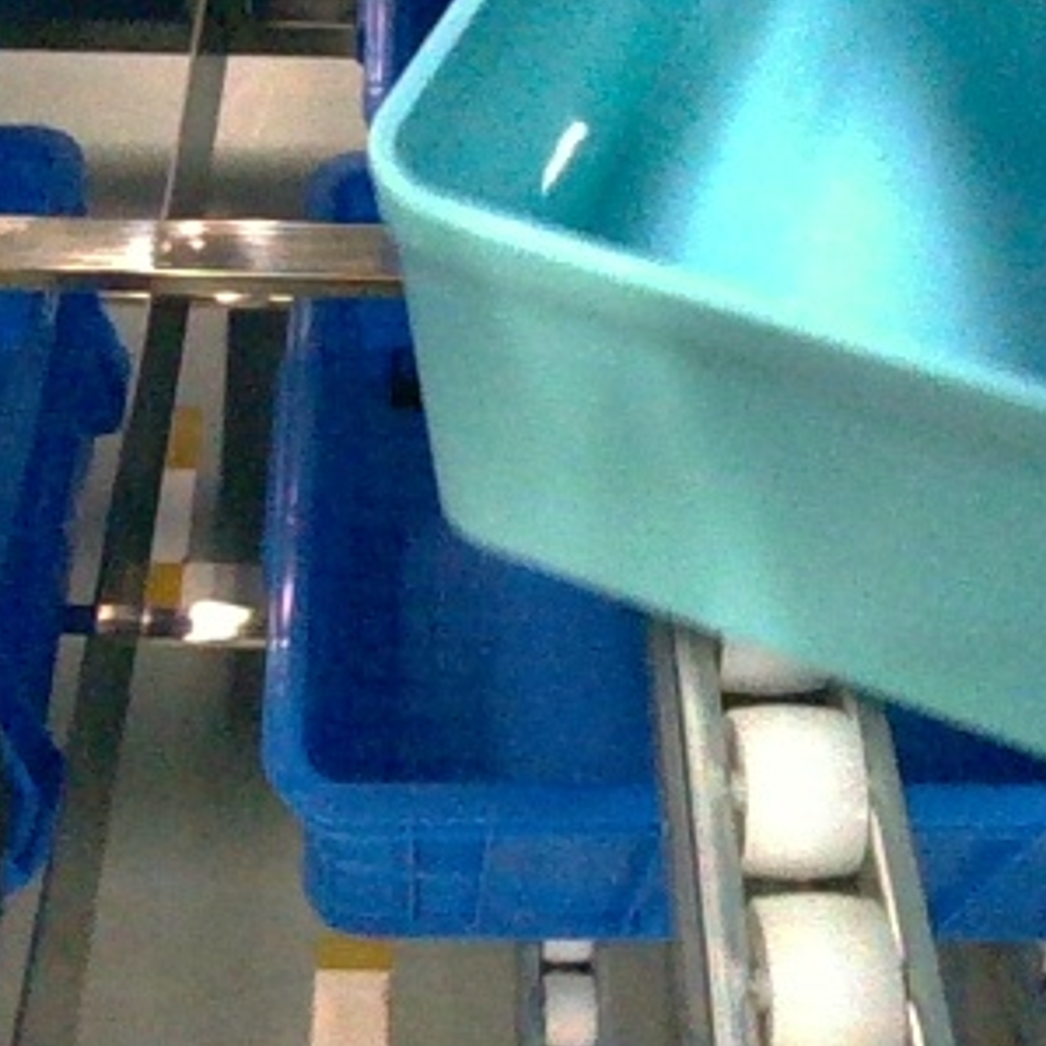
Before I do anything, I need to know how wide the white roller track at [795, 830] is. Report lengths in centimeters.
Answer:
Best guess: 2.3 cm.
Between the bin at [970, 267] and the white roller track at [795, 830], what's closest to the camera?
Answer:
The white roller track is in front.
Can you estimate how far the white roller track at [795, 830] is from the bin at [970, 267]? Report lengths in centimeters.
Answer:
My estimate is 16.9 cm.
